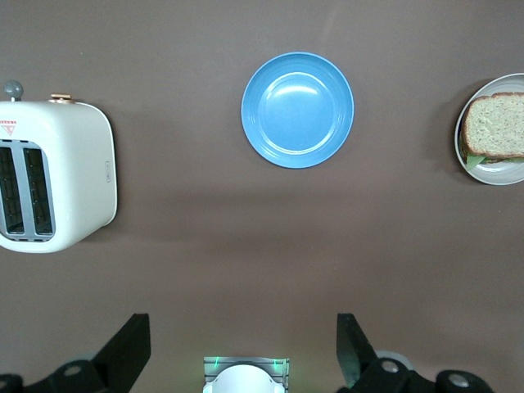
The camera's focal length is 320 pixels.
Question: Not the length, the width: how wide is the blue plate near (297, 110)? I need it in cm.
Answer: 20.0 centimetres or so.

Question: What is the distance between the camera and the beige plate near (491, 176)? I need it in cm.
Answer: Maybe 60.1 centimetres.

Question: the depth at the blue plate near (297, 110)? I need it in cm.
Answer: It's about 57.9 centimetres away.

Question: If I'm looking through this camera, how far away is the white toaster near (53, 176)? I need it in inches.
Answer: Around 17.6 inches.

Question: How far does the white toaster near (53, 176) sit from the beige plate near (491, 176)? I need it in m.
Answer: I'd say 0.750 metres.

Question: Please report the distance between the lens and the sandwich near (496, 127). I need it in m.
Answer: Looks like 0.542 metres.

